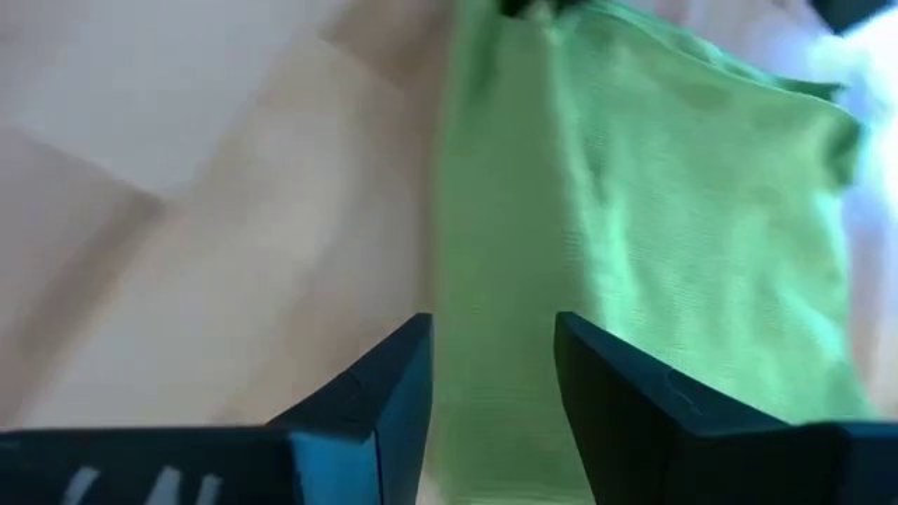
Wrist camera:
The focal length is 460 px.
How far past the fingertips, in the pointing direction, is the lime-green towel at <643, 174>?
Roughly 9.5 cm
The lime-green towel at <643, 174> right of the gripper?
Yes
